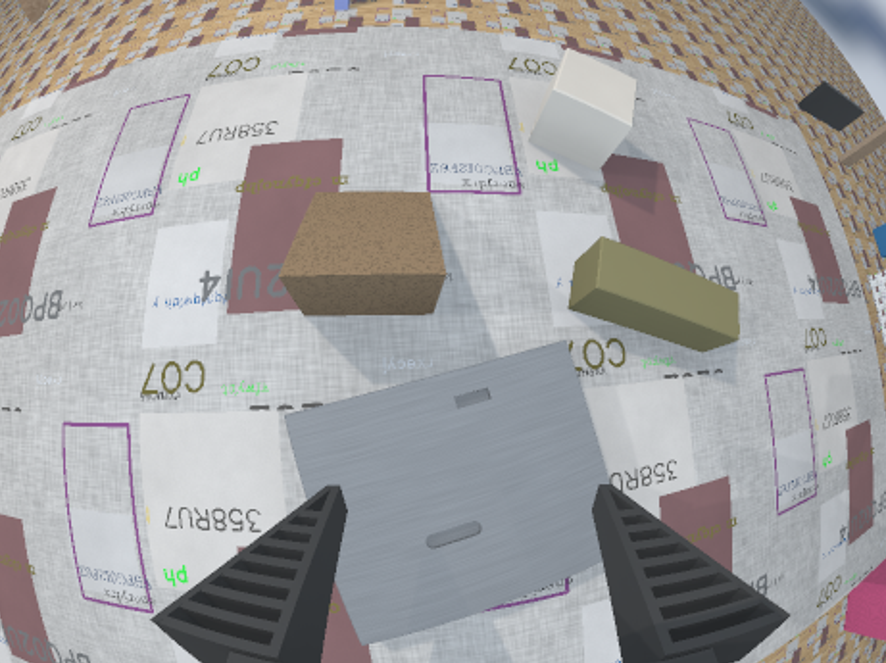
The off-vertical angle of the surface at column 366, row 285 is 0°.
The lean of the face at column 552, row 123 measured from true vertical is 0°.
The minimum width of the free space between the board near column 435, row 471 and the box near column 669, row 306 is 24mm.
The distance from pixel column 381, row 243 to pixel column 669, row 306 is 143mm.
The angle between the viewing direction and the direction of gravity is 16°.
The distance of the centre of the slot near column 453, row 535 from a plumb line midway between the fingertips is 23mm.
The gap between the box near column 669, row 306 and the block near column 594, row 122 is 73mm.
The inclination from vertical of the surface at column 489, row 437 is 90°.
